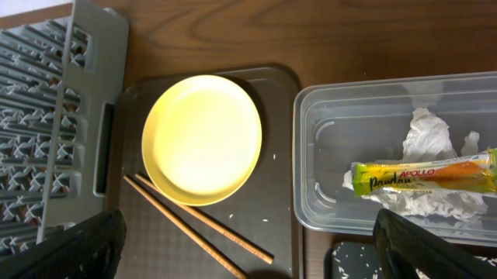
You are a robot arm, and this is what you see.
> Is the chopstick located at [176, 221] less than 0.15 m away from the gripper tips or not? True or false?
False.
> From the wrist camera view, is the plate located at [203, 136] on the gripper's left side? True or false?
True.
> What's the approach distance from the fingertips to the plate (metres)?
0.269 m.
